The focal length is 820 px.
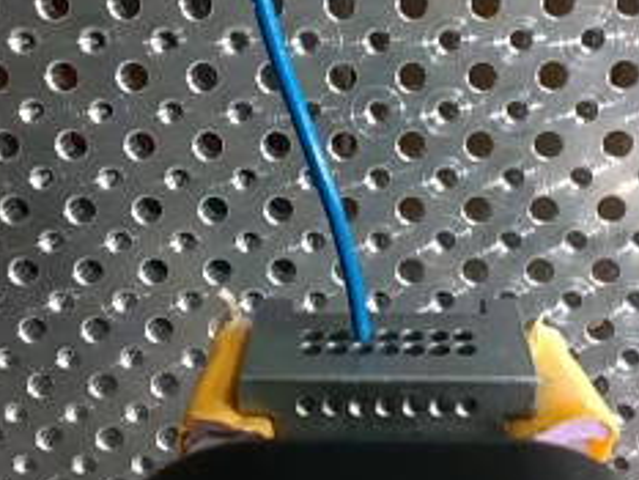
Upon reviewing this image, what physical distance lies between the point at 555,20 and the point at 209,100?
0.331ft

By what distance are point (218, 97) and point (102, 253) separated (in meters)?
0.062

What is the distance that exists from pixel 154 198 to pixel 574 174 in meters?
0.127

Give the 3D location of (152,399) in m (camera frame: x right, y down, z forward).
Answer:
(-0.055, 0.052, 0.277)

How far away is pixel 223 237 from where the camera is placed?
0.256 m

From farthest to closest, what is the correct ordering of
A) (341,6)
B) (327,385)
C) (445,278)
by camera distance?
(445,278) > (341,6) > (327,385)

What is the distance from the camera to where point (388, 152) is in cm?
24.3

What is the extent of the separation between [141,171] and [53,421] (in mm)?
94

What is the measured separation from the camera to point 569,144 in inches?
9.39

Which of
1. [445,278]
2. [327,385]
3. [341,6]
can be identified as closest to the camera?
[327,385]

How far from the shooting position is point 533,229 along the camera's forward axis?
9.75 inches

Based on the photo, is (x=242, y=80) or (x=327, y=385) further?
(x=242, y=80)

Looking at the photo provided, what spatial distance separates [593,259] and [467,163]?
0.050m

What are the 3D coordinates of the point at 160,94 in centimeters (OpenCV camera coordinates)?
(-4.6, -4.2, 24.3)

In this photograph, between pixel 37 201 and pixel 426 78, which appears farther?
pixel 37 201

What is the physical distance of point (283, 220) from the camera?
0.835ft

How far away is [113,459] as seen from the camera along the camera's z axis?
11.28 inches

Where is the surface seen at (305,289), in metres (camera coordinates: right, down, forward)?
(-0.004, 0.016, 0.260)

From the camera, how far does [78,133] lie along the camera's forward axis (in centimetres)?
25.2

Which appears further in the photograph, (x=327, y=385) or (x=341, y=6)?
(x=341, y=6)

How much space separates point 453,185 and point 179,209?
0.084 metres

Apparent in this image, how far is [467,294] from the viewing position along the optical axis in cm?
25.8

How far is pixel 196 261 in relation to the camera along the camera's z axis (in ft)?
0.853
